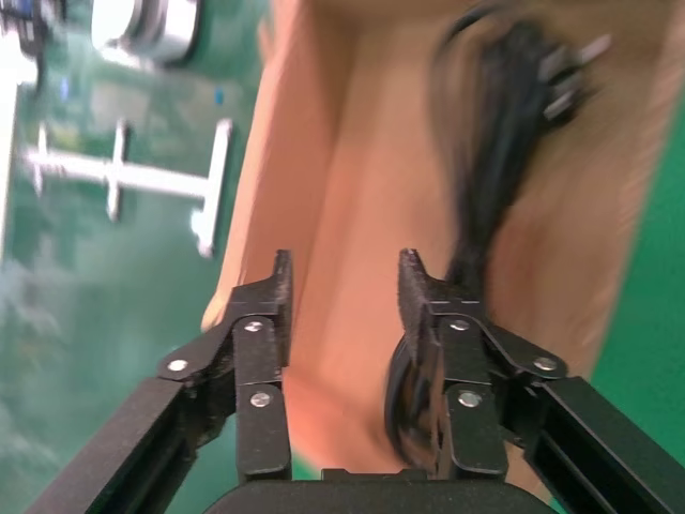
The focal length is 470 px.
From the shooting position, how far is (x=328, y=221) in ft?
1.027

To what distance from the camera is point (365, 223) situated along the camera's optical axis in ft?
0.958

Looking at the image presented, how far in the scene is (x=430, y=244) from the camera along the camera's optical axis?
260mm

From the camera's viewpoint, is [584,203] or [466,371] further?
[584,203]

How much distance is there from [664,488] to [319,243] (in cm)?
25.5

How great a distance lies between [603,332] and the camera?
191mm

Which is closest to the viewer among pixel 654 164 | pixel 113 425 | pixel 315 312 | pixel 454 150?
pixel 113 425

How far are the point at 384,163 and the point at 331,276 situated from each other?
8.2 cm

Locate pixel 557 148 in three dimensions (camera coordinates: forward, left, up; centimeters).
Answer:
(21.4, -9.6, 4.9)

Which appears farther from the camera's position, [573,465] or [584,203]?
[584,203]

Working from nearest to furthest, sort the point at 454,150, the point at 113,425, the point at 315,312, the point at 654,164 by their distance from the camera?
the point at 113,425 < the point at 654,164 < the point at 454,150 < the point at 315,312

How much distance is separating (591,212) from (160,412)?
18.8 cm

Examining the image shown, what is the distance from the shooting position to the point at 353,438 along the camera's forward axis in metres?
0.287

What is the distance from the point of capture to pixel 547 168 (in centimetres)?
21.7

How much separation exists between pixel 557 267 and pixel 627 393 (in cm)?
5.8

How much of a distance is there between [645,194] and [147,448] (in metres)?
0.195

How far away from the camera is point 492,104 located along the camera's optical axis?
0.221 m

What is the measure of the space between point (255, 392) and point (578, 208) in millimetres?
171

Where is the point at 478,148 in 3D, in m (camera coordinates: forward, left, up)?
(0.225, -0.064, 0.052)

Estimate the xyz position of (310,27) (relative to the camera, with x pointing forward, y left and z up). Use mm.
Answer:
(269, 18, 132)

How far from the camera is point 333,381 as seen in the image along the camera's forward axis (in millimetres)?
307

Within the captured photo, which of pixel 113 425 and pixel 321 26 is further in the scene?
pixel 321 26

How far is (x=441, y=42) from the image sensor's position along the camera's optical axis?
0.256m
